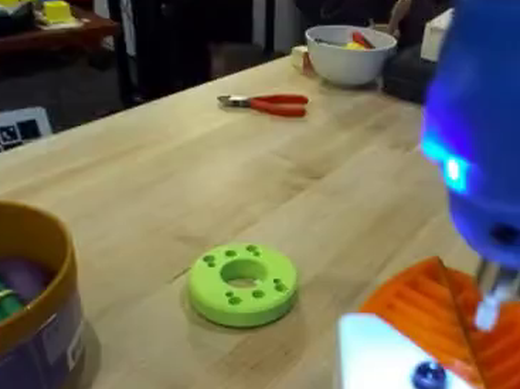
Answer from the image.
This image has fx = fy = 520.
> What is the depth value of the green disc?
roughly 43.3 centimeters
> How much jaw opening does the green disc require?
roughly 8.3 centimeters
